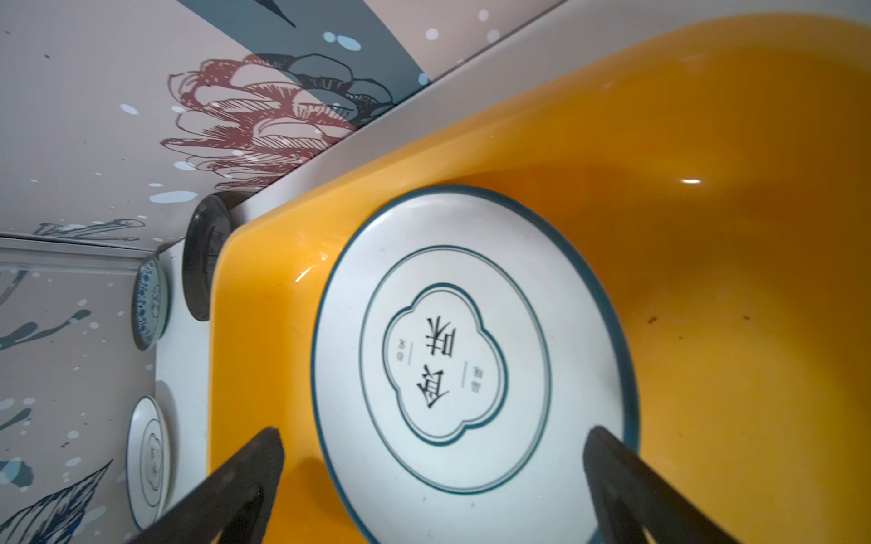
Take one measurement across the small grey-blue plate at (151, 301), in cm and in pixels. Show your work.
Real size ≈ 14.6 cm
Edge pixels: (148, 347), (152, 256)
Size in the image = √((152 − 148)² + (347 − 256)²) = 91 px
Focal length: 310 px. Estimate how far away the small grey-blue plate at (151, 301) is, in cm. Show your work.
Depth = focal length × real size ÷ size in the image = 310 × 14.6 ÷ 91 = 49.7 cm
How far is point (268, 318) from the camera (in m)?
0.273
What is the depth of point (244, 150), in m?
0.316
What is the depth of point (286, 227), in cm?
21.5
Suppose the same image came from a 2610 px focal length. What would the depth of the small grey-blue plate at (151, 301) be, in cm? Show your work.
Depth = focal length × real size ÷ size in the image = 2610 × 14.6 ÷ 91 = 418.7 cm
